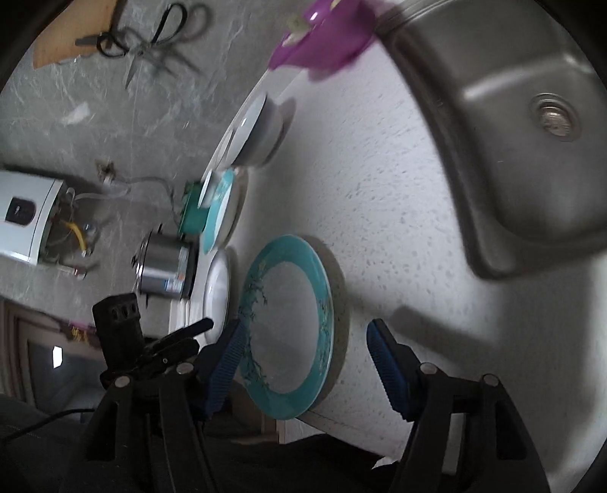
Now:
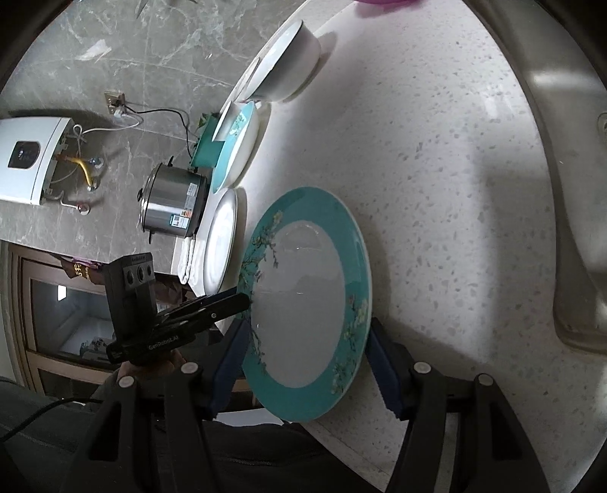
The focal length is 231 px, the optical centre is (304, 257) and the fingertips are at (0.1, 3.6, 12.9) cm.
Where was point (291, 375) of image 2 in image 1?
[285, 384]
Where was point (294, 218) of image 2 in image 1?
[275, 262]
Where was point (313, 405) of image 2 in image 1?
[303, 399]
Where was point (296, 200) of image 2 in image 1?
[275, 247]
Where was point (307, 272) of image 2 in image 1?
[289, 303]
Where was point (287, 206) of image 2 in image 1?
[269, 255]
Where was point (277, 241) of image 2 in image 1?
[264, 284]
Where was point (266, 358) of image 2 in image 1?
[267, 379]
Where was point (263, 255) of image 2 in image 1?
[255, 298]
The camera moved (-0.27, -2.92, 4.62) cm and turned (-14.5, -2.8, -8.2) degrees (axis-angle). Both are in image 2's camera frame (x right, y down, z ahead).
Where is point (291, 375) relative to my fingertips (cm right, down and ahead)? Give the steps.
In image 1: (285, 384)
Lens distortion: large, but it has little effect on this depth
With the camera's turn undone = (285, 384) rotated by (14.5, 2.8, 8.2) degrees = (285, 313)
Parallax in y = 313 - 375 = -62 px
Pixels from centre = 313 - 257 = 56 px
Depth = (focal length · move down - pixels from centre · move ahead) / parallax = (231 · (-2.92) - 56 · 4.62) / (-62) = (-674.52 - 258.72) / (-62) = -933.24 / (-62) = 15.1 cm
Right of the camera ≈ -0.9 cm
Down from the camera ≈ 8.5 cm
From the fingertips = (right, down, depth) - fingertips = (-0.9, 8.5, 15.1) - (0.1, 3.6, 12.9) = (-1.0, 4.9, 2.2) cm
Between the fingers? no
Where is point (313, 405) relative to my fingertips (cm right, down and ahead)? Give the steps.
In image 1: (303, 399)
Lens distortion: large, but it has little effect on this depth
With the camera's turn undone = (303, 399) rotated by (14.5, 2.8, 8.2) degrees = (300, 327)
Parallax in y = 327 - 405 = -78 px
Pixels from centre = 327 - 257 = 70 px
Depth = (focal length · move down - pixels from centre · move ahead) / parallax = (231 · (-2.92) - 70 · 4.62) / (-78) = (-674.52 - 323.4) / (-78) = -997.92 / (-78) = 12.8 cm
Right of the camera ≈ 0.6 cm
Down from the camera ≈ 9.6 cm
From the fingertips = (right, down, depth) - fingertips = (0.6, 9.6, 12.8) - (0.1, 3.6, 12.9) = (0.5, 6.0, -0.1) cm
Between the fingers? no
